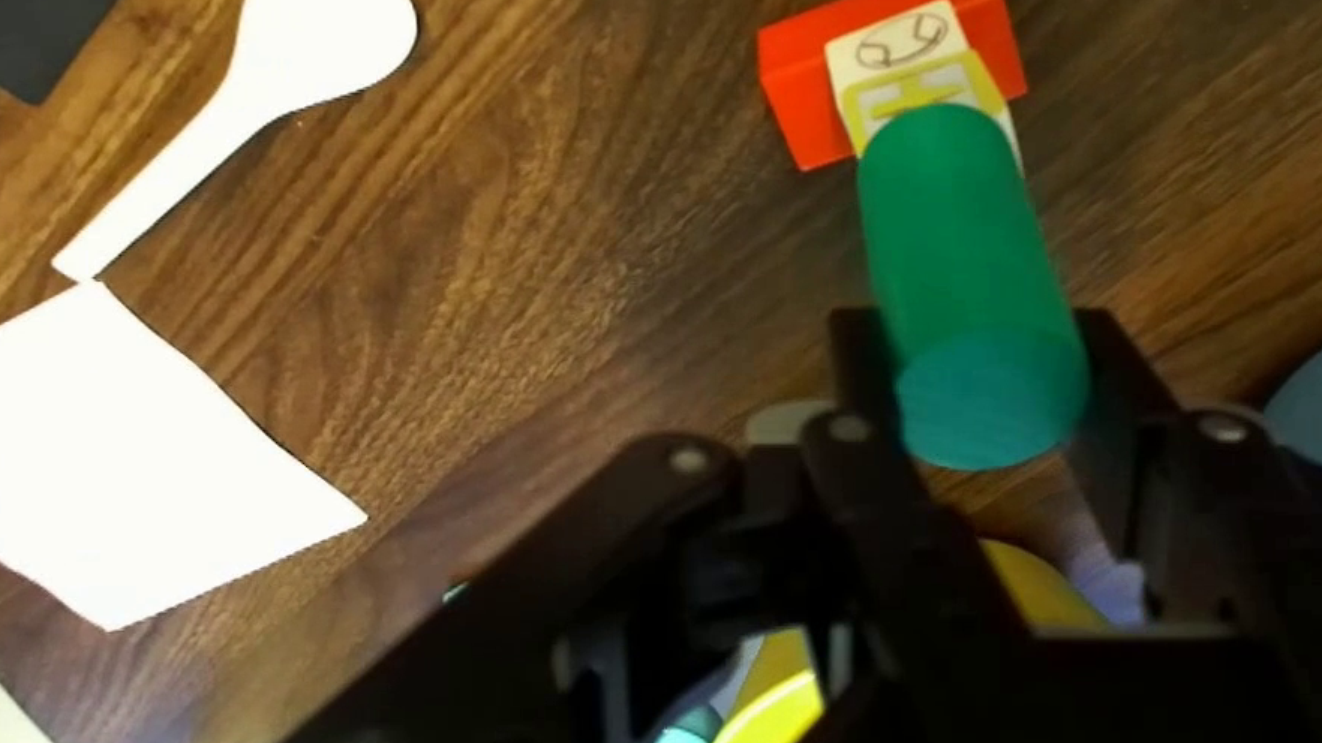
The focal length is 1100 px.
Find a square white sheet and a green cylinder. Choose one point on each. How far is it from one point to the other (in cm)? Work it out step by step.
Square white sheet: at (63, 439), depth: about 35.9 cm
Green cylinder: at (990, 357), depth: about 15.1 cm
Difference across the image: about 26.4 cm
Depth difference = 35.9 - 15.1 = 20.8 cm
Distance = sqrt(difference across the image^2 + depth difference^2) = sqrt(26.4^2 + 20.8^2) = 33.6 cm
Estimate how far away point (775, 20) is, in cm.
28.4
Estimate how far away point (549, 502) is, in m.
0.389
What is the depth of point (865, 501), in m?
0.108
